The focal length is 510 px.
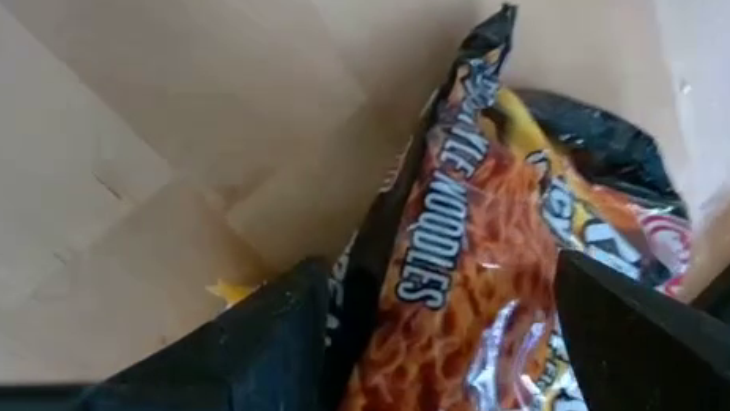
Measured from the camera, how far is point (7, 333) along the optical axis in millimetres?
108

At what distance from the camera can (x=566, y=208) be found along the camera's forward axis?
11.4 cm

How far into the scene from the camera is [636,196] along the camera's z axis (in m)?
0.127

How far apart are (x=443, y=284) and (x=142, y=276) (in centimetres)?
6.6

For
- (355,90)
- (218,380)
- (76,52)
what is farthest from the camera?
(355,90)

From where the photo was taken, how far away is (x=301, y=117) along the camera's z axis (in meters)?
0.114

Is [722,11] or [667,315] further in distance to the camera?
[722,11]

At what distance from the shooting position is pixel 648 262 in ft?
0.407

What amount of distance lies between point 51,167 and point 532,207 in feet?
0.316

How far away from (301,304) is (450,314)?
0.104ft

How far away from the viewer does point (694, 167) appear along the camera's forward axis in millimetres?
177

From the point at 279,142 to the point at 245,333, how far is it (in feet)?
0.176

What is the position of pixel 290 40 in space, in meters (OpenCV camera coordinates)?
(-0.015, -0.035, 0.107)

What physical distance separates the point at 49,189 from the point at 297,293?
55 mm

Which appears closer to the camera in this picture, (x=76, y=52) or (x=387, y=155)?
(x=76, y=52)

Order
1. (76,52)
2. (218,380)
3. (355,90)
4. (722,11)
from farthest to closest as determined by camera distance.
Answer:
(722,11) > (355,90) > (76,52) > (218,380)

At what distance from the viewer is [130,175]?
0.105 meters

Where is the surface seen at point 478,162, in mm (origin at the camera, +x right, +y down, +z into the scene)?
(24, -9, 104)

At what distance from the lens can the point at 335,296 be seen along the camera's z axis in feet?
0.330

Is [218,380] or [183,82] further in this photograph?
[183,82]

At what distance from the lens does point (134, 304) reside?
117mm

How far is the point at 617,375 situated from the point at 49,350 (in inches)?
4.43

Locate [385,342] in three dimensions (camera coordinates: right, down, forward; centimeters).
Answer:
(0.4, 2.5, 9.5)
